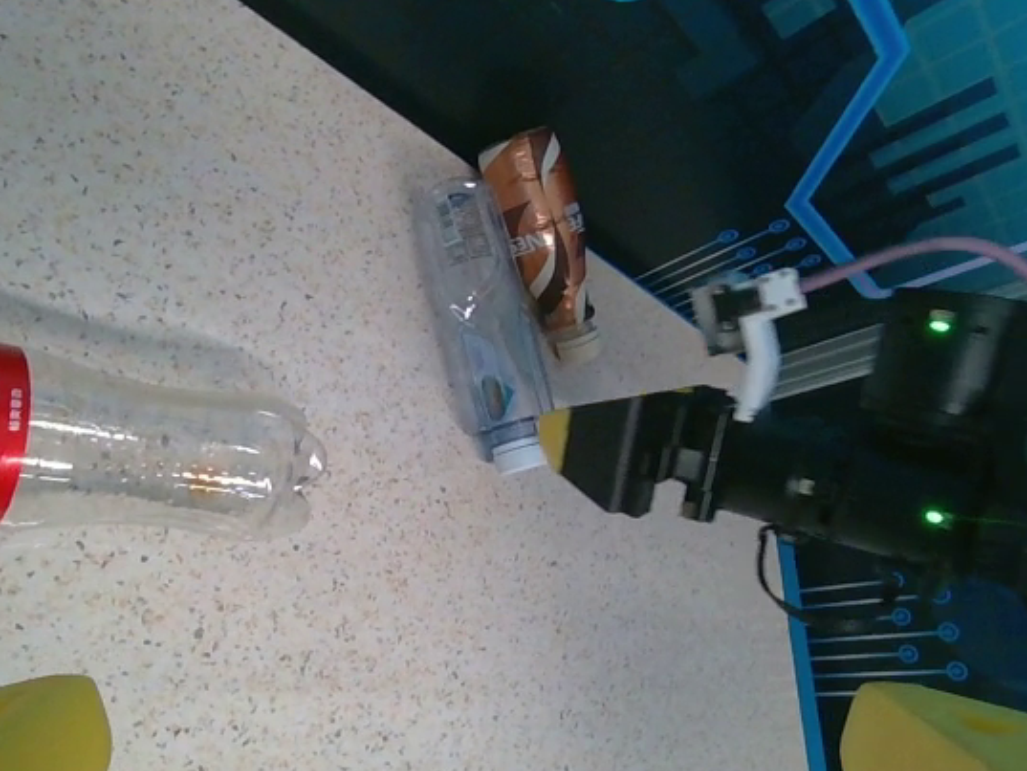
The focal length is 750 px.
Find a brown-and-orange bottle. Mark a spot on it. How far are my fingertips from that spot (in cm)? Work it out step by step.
Where the fingertips would meet: pixel (472, 718), depth: about 9.3 cm
Brown-and-orange bottle: pixel (540, 224), depth: about 51.3 cm
Forward = object depth - fingertip depth = 51.3 - 9.3 = 42.0 cm
Right of the fingertips: about 5.2 cm
Down from the fingertips: about -18.6 cm
Straight-line distance = sqrt(forward^2 + right^2 + down^2) = sqrt(42.0^2 + 5.2^2 + (-18.6)^2) = 46.2 cm
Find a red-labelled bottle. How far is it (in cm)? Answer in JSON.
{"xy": [64, 448], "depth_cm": 23.8}
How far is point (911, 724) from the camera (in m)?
0.08
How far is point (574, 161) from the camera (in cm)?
56.9
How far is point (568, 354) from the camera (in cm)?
55.3
